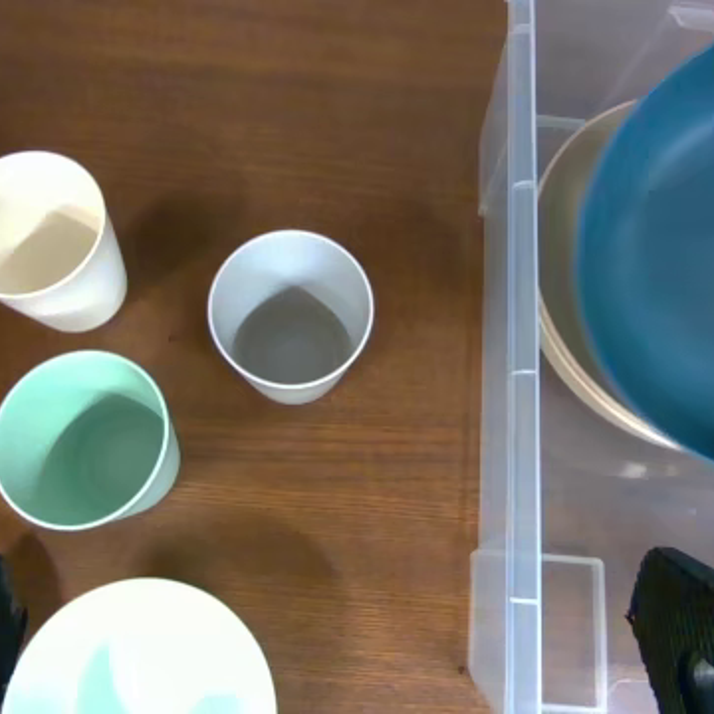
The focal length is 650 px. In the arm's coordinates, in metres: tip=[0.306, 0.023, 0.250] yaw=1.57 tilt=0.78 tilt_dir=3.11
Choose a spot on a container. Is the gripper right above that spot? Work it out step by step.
Container: pixel (594, 496)
Going straight down, the gripper lands at: (316, 575)
Offset right in the picture ≈ 0.155 m
Offset up in the picture ≈ 0.043 m
Picture right, in the arm's axes = (cos(yaw), sin(yaw)) = (cos(1.57), sin(1.57)) = (0.001, 1.000)
Picture up, in the arm's axes = (-sin(yaw), cos(yaw)) = (-1.000, 0.001)
Move = offset right × picture right + offset up × picture up = 0.155 × (0.001, 1.000) + 0.043 × (-1.000, 0.001) = (-0.043, 0.155) m
New position = tip + move = (0.306, 0.023) + (-0.043, 0.155) = (0.263, 0.178) m
Length of the move = √((-0.043)² + 0.155²) = 0.161 m
Lined up (within 0.02 m)? 0.161 ≥ 0.02, so no
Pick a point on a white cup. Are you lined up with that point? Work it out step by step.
White cup: pixel (288, 298)
Going straight down, the gripper lands at: (316, 575)
Offset right in the picture ≈ -0.018 m
Offset up in the picture ≈ 0.148 m
Picture right, in the arm's axes = (cos(yaw), sin(yaw)) = (cos(1.57), sin(1.57)) = (0.001, 1.000)
Picture up, in the arm's axes = (-sin(yaw), cos(yaw)) = (-1.000, 0.001)
Move = offset right × picture right + offset up × picture up = -0.018 × (0.001, 1.000) + 0.148 × (-1.000, 0.001) = (-0.148, -0.018) m
New position = tip + move = (0.306, 0.023) + (-0.148, -0.018) = (0.158, 0.005) m
Length of the move = √((-0.148)² + (-0.018)²) = 0.149 m
Lined up (within 0.02 m)? 0.149 ≥ 0.02, so no
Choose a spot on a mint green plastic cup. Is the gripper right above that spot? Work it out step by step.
Mint green plastic cup: pixel (86, 453)
Going straight down, the gripper lands at: (316, 575)
Offset right in the picture ≈ -0.127 m
Offset up in the picture ≈ 0.062 m
Picture right, in the arm's axes = (cos(yaw), sin(yaw)) = (cos(1.57), sin(1.57)) = (0.001, 1.000)
Picture up, in the arm's axes = (-sin(yaw), cos(yaw)) = (-1.000, 0.001)
Move = offset right × picture right + offset up × picture up = -0.127 × (0.001, 1.000) + 0.062 × (-1.000, 0.001) = (-0.062, -0.127) m
New position = tip + move = (0.306, 0.023) + (-0.062, -0.127) = (0.244, -0.104) m
Length of the move = √((-0.062)² + (-0.127)²) = 0.141 m
Lined up (within 0.02 m)? 0.141 ≥ 0.02, so no
